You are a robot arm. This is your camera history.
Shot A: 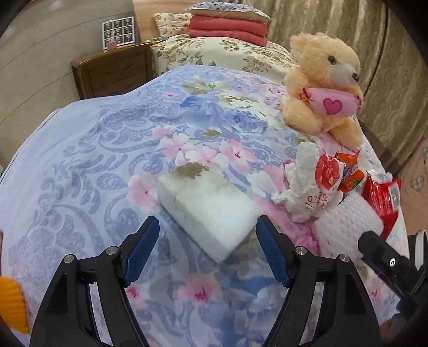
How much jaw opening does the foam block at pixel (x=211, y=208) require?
0.051 metres wide.

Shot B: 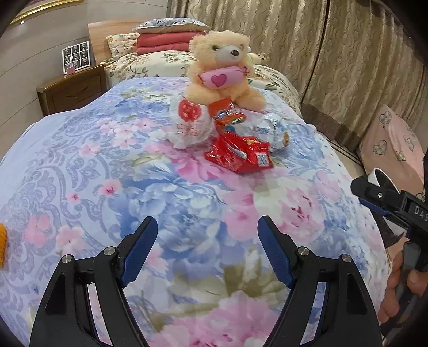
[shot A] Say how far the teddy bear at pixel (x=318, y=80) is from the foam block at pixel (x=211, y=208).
Around 0.253 metres.

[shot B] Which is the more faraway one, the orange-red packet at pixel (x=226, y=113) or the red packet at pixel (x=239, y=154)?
The orange-red packet is deeper.

